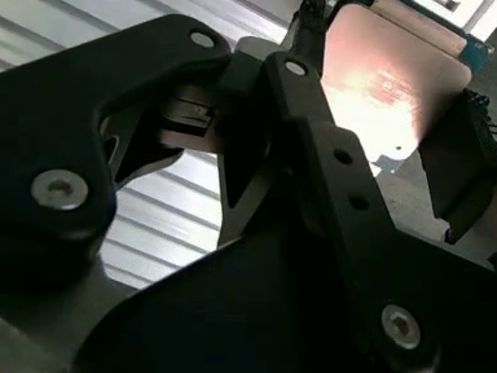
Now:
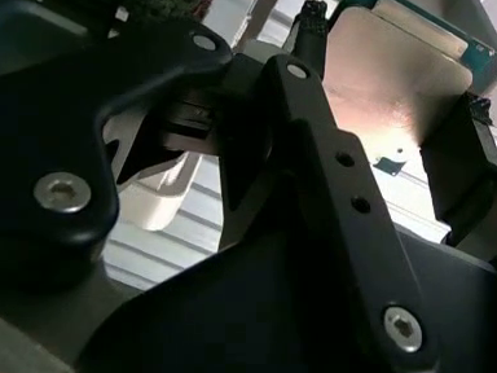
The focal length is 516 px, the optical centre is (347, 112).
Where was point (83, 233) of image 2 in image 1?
on the gripper
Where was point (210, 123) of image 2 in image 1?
on the gripper
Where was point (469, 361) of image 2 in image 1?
on the gripper
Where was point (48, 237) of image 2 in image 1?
on the gripper
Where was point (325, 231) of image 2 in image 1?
on the gripper
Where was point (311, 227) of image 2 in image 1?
on the gripper
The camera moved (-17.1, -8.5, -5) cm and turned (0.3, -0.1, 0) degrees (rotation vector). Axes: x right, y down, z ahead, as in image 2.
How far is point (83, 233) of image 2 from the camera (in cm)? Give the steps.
Same point in image 1: it moves with the camera, so can't triangulate
Estimated depth ≈ 6.0 cm
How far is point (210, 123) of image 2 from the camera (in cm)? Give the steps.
Same point in image 1: it moves with the camera, so can't triangulate
Estimated depth ≈ 10.5 cm
